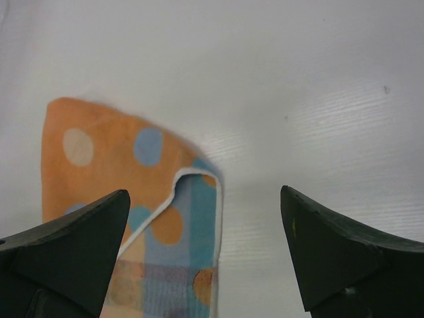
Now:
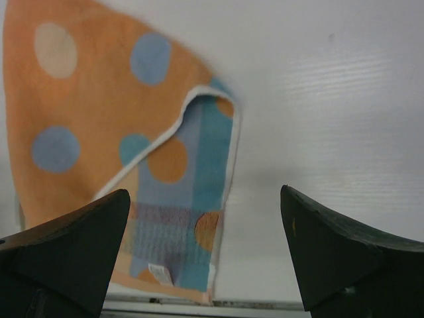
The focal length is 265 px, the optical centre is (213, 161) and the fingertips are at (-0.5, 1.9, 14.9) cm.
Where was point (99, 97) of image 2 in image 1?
[111, 178]
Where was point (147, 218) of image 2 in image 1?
[153, 277]
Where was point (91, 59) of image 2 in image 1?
[104, 150]
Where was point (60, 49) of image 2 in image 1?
[81, 145]
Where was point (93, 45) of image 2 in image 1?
[105, 140]
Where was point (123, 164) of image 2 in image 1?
[132, 231]
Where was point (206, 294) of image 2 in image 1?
out of view
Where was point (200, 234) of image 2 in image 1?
[198, 289]
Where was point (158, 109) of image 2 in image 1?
[155, 186]
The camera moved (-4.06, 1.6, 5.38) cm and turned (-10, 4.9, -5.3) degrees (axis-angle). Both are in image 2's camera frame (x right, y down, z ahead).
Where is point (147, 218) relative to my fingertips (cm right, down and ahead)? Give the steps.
Match in image 1: (153, 277)
Lens distortion: small
Corrected for the turn = (153, 277) rotated by (10, -4.9, 5.3) degrees = (125, 221)
Shift in x = 125 - 147 = -22 px
Pixels from centre = 125 - 213 = -88 px
Depth = (focal length · move right - pixels from centre · move ahead) / shift = (265 · (-4.06) - (-88) · 5.38) / (-22) = (-1075.9 - (-473.44)) / (-22) = -602.46 / (-22) = 27.4 cm
Right of the camera = (x - centre x) · depth / focal length = (147 - 213) · 27.4 / 265 = -6.8 cm
Down from the camera = (y - centre y) · depth / focal length = (218 - 161) · 27.4 / 265 = 5.9 cm
Offset = (right, down, depth) - fingertips = (-6.8, 5.9, 27.4) - (-0.5, 1.9, 14.9) = (-6.3, 4.0, 12.5) cm
If I closed now, would that point be between the fingertips? no
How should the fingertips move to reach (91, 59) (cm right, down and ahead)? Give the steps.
Match in image 1: (104, 150)
Lens distortion: small
Corrected for the turn = (104, 150) rotated by (10, -4.9, 5.3) degrees = (77, 90)
Shift in y = 90 - 59 = 31 px
Pixels from centre = 90 - 161 = -71 px
Depth = (focal length · move down - pixels from centre · move ahead) / shift = (265 · 1.6 - (-71) · 5.38) / 31 = (424 - (-381.98)) / 31 = 805.98 / 31 = 26.0 cm
Right of the camera ≈ -12.2 cm
Down from the camera ≈ -10.2 cm
Offset = (right, down, depth) - fingertips = (-12.2, -10.2, 26.0) - (-0.5, 1.9, 14.9) = (-11.7, -12.1, 11.1) cm
If I closed now, would that point be between the fingertips? no
